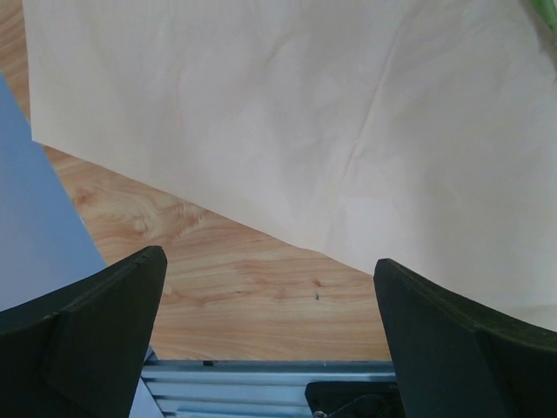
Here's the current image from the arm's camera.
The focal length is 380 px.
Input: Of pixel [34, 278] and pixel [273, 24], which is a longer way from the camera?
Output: Pixel [34, 278]
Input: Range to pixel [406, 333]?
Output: Approximately 11.4 cm
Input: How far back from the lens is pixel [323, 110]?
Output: Approximately 24.9 cm
